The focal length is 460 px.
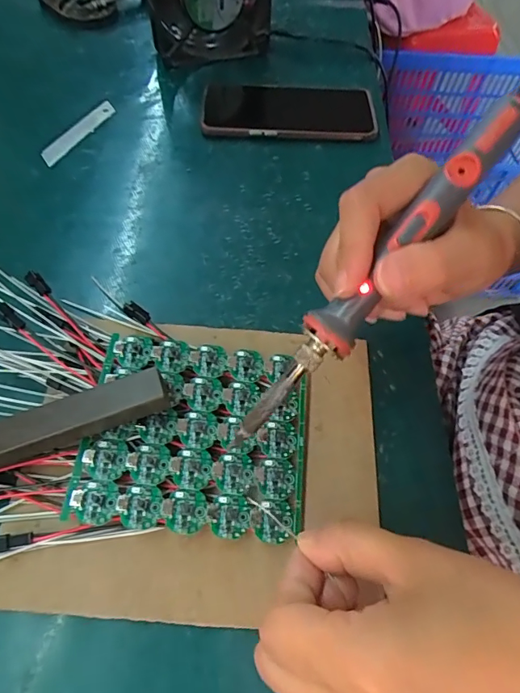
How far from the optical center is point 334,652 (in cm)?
14.8

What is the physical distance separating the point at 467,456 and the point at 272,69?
0.432 meters

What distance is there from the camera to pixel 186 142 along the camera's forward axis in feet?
1.382

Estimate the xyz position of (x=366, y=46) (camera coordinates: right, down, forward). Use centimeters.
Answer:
(12.1, -34.1, 52.5)

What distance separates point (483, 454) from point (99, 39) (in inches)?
23.13

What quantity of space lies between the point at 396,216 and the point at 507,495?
0.193 meters

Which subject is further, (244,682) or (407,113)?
(407,113)

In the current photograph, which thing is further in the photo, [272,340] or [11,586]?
[272,340]

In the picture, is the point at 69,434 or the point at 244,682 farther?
the point at 69,434

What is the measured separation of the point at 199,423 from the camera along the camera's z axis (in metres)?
0.258

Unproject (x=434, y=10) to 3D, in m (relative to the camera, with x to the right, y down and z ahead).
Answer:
(0.418, -0.802, 1.105)

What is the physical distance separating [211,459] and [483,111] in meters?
1.367

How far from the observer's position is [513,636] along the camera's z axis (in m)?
0.148

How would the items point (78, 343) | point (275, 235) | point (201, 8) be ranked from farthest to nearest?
point (201, 8) > point (275, 235) > point (78, 343)

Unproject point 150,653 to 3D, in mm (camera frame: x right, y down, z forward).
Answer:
(-50, 141, 212)

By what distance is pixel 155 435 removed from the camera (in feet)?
0.827

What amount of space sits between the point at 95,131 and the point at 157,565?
1.254ft

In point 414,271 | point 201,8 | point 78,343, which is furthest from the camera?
point 201,8

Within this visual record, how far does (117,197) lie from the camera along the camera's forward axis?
1.249 feet

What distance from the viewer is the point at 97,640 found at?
8.41 inches

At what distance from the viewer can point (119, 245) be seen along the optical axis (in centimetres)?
35.1

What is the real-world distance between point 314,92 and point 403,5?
2.760 feet

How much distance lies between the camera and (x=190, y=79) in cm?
48.0
